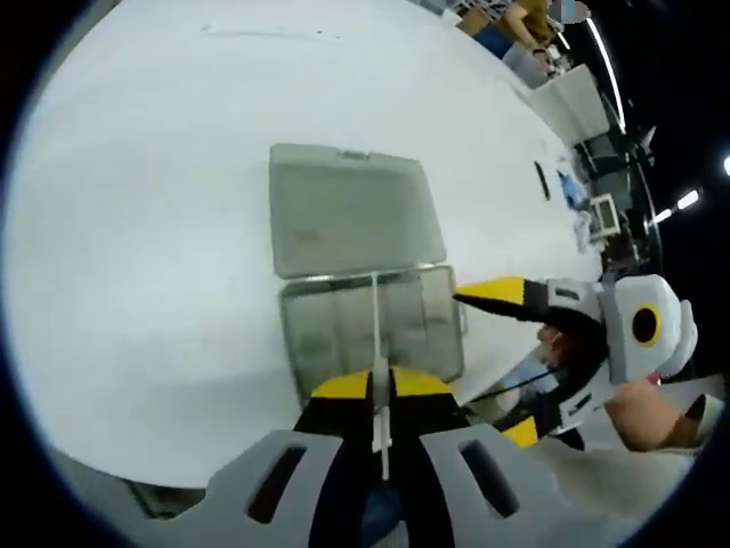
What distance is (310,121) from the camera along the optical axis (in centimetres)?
23.1

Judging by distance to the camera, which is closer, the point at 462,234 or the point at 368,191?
the point at 368,191

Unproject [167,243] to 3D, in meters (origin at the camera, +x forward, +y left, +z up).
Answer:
(0.150, 0.178, 0.019)

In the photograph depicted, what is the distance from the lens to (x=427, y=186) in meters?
0.253

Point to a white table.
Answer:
(138, 230)

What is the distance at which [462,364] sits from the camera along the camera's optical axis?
22.4cm

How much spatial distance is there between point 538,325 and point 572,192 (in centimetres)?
71.0

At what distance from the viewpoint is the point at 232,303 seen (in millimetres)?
175

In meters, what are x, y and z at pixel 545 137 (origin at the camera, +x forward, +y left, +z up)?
(0.744, -0.738, 0.555)

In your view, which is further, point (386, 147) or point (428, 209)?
point (386, 147)

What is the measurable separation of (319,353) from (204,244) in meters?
0.140

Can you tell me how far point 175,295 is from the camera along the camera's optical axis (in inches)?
5.88

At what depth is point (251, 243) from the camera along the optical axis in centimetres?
18.9

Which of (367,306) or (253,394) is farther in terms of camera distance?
(367,306)

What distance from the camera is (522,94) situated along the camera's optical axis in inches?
30.02

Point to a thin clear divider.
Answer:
(380, 368)

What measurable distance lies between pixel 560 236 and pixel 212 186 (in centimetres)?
80.0

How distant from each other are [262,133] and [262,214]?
92 millimetres

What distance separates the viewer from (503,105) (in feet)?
1.764
